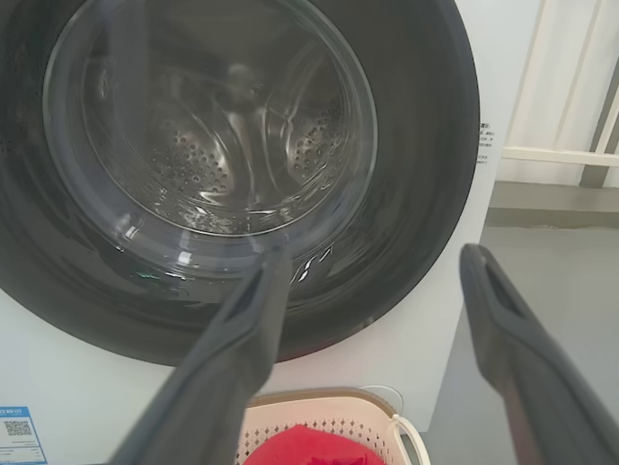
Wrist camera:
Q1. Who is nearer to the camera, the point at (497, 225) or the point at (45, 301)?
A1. The nearer one is the point at (45, 301).

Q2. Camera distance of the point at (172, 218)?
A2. It's 49.4 cm away.

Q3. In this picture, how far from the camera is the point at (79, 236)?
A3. Looks like 43.3 cm.

